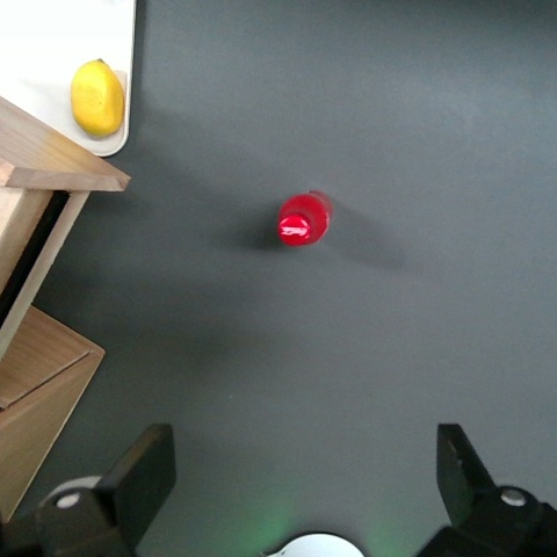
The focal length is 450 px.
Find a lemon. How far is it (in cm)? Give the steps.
Location: (98, 101)
Edges: (97, 59), (97, 135)
Size in pixels = 135 - 59 = 76 px
Physical size: about 8.2 cm
Depth = focal length * physical size / size in pixels = 450 * 8.2 / 76 = 48.6 cm
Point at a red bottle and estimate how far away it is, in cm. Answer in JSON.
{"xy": [304, 217], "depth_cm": 38.8}
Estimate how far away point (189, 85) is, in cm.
53.4
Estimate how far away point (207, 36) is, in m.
0.520
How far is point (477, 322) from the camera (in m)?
0.597
